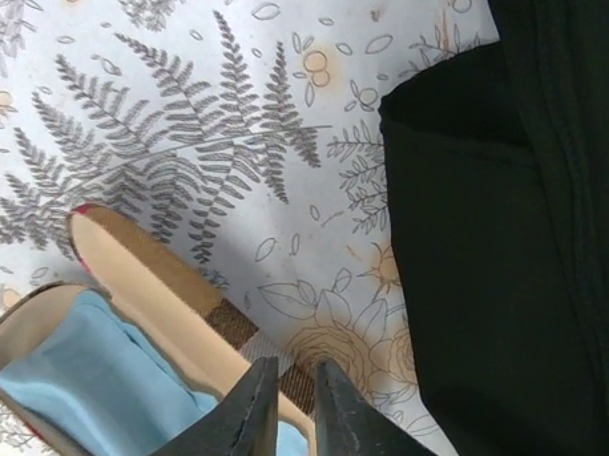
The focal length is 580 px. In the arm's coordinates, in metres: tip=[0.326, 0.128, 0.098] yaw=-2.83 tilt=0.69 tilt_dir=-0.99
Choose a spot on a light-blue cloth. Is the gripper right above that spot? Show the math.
Light-blue cloth: pixel (95, 380)
Going straight down, the gripper lands at: (346, 293)
Error right in the picture ~ -0.100 m
Error up in the picture ~ -0.035 m
Picture right, in the arm's axes = (cos(yaw), sin(yaw)) = (cos(-2.83), sin(-2.83)) = (-0.952, -0.307)
Picture up, in the arm's axes = (-sin(yaw), cos(yaw)) = (0.307, -0.952)
Move = error right * picture right + error up * picture up = -0.100 * (-0.952, -0.307) + (-0.035) * (0.307, -0.952) = (0.084, 0.064) m
Target = tip + move = (0.326, 0.128) + (0.084, 0.064) = (0.410, 0.192) m
Distance to move = sqrt(0.084**2 + 0.064**2) = 0.106 m
Lined up (within 0.02 m)? 0.106 >= 0.02, so no
